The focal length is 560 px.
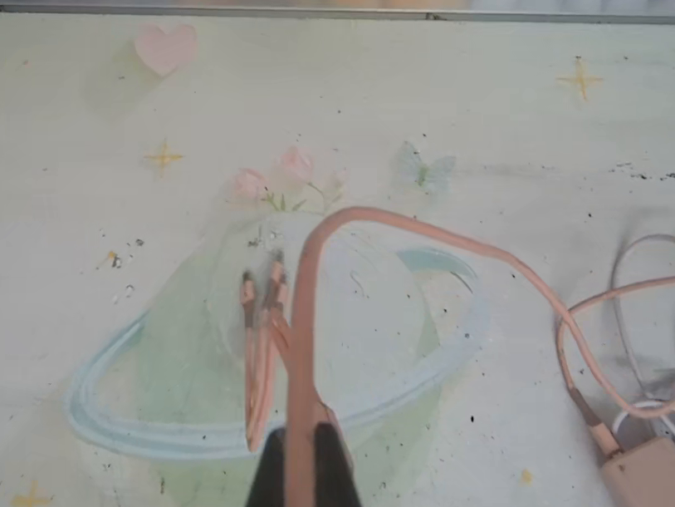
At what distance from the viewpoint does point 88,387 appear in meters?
0.37

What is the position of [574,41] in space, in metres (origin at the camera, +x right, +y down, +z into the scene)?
(0.191, -0.162, 0.445)

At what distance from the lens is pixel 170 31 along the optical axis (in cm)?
43.8

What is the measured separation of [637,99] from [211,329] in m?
0.36

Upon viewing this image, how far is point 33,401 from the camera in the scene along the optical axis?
369mm

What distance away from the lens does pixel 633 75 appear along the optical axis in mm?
439

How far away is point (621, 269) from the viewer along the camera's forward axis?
401 mm

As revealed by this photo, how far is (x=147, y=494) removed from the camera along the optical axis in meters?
0.36

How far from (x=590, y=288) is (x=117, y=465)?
1.055 feet

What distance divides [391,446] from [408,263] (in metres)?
0.11

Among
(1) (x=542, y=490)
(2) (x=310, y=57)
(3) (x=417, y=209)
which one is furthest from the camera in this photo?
(2) (x=310, y=57)

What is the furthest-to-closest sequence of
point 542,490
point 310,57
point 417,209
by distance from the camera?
point 310,57
point 417,209
point 542,490

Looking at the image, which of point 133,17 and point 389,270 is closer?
point 389,270

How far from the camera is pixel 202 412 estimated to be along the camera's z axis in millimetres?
372

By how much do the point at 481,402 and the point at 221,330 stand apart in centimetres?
17.2

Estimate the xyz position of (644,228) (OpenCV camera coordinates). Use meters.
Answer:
(0.213, -0.020, 0.409)

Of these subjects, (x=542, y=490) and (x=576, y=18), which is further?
(x=576, y=18)

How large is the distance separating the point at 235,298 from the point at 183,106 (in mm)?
148

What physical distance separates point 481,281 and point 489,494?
118 mm

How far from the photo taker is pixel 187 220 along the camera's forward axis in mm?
400

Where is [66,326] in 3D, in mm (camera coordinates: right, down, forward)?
(-183, 43, 381)

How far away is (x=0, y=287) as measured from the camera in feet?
1.26

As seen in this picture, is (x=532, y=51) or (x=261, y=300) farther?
(x=532, y=51)
